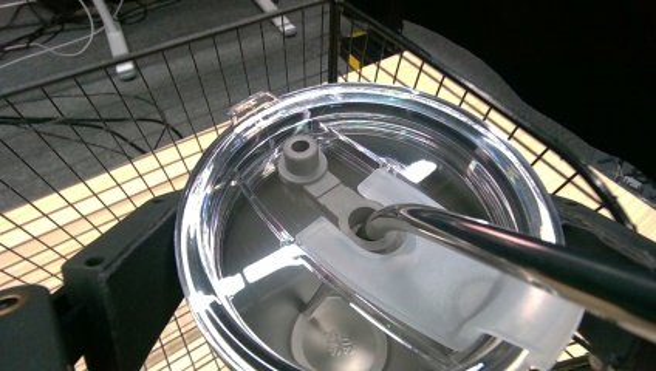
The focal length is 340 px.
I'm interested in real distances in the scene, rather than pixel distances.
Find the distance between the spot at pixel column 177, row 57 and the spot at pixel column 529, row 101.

The vector from the spot at pixel column 177, row 57 to the spot at pixel column 529, row 101 has a length of 1.49 meters.

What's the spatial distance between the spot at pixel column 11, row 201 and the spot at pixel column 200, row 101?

Measured point to point, the spot at pixel column 11, row 201 and the spot at pixel column 200, row 101 are 0.69 meters apart.

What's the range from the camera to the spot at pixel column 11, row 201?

In camera coordinates, the spot at pixel column 11, row 201 has a depth of 1.05 meters.

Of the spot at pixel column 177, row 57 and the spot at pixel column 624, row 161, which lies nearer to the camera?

When the spot at pixel column 177, row 57 and the spot at pixel column 624, row 161 are compared by distance to the camera, the closer is the spot at pixel column 624, row 161.

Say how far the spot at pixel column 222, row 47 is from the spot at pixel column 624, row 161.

Measured point to point, the spot at pixel column 222, row 47 and the spot at pixel column 624, row 161 are 1.65 meters apart.

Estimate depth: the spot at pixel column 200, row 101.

In camera coordinates, the spot at pixel column 200, row 101 has a depth of 1.34 meters.

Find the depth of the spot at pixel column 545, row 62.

The depth of the spot at pixel column 545, row 62 is 1.13 meters.

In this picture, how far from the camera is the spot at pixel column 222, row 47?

Looking through the camera, the spot at pixel column 222, row 47 is about 1.57 meters away.

